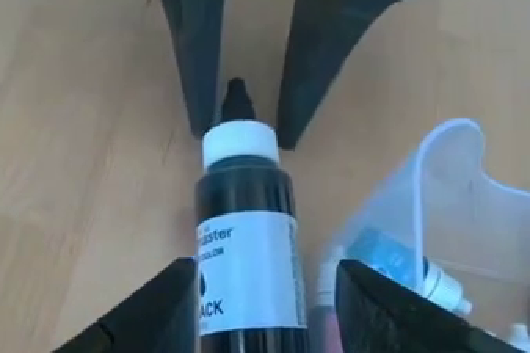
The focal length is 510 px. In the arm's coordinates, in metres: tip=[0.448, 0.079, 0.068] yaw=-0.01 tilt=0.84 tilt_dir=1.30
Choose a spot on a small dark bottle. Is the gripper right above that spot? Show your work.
Small dark bottle: pixel (253, 308)
Spot straight below the gripper: (214, 339)
Gap right in the picture ≈ 0.010 m
Gap up in the picture ≈ 0.008 m
Picture right, in the arm's axes = (cos(yaw), sin(yaw)) = (cos(-0.01), sin(-0.01)) = (1.000, -0.010)
Picture up, in the arm's axes = (-sin(yaw), cos(yaw)) = (0.010, 1.000)
Move = gap right · picture right + gap up · picture up = 0.010 · (1.000, -0.010) + 0.008 · (0.010, 1.000) = (0.010, 0.008) m
Goal = tip + move = (0.448, 0.079) + (0.010, 0.008) = (0.458, 0.087) m
Distance to move = √(0.010² + 0.008²) = 0.013 m
Lined up (within 0.02 m)? 0.013 < 0.02, so yes
